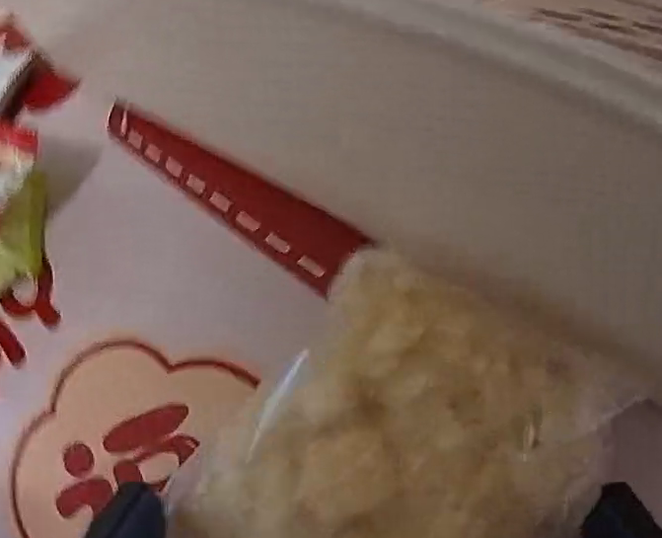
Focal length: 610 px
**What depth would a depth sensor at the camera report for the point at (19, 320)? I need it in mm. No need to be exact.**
approximately 172 millimeters

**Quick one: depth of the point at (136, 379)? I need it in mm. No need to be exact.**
approximately 150 millimeters

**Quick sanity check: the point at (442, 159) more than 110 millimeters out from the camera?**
nope

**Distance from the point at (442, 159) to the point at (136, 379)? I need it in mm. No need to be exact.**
approximately 100 millimeters

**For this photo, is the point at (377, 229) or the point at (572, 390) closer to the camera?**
the point at (572, 390)

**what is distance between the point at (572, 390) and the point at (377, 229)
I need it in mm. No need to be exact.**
approximately 61 millimeters

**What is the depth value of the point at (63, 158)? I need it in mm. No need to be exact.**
approximately 207 millimeters

